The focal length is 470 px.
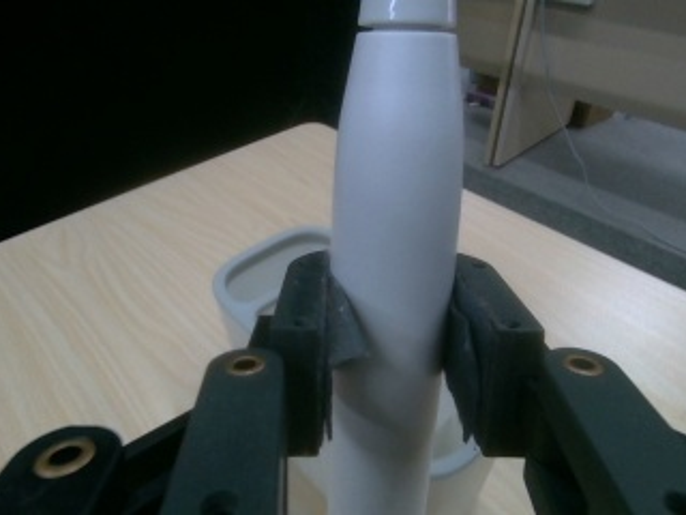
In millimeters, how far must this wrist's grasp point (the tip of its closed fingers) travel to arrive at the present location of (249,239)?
342

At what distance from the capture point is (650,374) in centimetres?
31.9

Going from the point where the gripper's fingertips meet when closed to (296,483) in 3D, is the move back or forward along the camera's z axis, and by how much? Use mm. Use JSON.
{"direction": "forward", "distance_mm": 155}

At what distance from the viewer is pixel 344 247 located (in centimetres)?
9.0

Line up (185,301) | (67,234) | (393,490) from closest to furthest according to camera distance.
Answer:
1. (393,490)
2. (185,301)
3. (67,234)

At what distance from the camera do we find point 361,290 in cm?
8.9

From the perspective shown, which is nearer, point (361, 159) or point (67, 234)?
point (361, 159)

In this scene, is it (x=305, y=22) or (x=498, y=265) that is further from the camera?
(x=305, y=22)

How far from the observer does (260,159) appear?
0.555 metres

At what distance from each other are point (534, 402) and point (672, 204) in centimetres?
172.1

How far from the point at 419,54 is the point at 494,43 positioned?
1603 mm

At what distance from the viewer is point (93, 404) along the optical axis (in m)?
0.309

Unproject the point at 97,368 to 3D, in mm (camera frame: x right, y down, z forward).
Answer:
(-175, 79, 331)

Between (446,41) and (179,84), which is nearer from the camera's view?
(446,41)

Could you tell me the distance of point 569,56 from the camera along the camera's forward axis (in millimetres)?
1326

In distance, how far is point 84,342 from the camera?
34.9 centimetres

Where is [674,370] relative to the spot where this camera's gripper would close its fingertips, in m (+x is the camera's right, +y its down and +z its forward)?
(0.221, 0.072, 0.209)

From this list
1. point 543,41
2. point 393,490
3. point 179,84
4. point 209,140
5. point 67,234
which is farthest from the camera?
point 543,41

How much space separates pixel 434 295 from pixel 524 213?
57.59 inches

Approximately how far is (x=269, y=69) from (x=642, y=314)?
3.243 ft

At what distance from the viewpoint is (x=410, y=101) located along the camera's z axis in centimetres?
8.0

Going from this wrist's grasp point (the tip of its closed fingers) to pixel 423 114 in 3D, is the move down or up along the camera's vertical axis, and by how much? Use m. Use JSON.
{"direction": "up", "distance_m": 0.031}

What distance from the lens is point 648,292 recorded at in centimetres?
37.6

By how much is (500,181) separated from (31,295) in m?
1.462

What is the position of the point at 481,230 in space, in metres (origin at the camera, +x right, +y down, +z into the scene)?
(0.132, -0.026, 0.443)

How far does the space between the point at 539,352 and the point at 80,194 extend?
36.97 inches

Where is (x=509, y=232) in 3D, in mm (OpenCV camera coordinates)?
(157, -23, 439)
